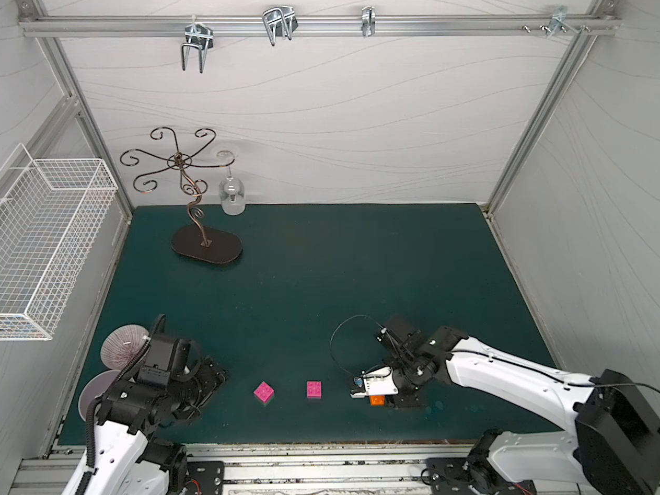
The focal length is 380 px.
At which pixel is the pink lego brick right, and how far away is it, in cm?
(313, 389), 85.1 cm
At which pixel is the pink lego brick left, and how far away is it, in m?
(264, 392), 0.828 m
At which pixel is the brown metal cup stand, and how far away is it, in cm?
(198, 242), 111.6 cm
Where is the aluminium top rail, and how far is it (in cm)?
(29, 26), 78.8 cm
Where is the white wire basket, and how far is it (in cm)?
(10, 270), 69.2 cm
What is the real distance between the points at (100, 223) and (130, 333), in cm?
30.5
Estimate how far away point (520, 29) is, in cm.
81.4
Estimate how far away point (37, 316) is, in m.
0.575
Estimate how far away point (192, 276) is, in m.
1.110
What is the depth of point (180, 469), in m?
0.661
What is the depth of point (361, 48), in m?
0.879
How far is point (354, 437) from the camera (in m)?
0.806
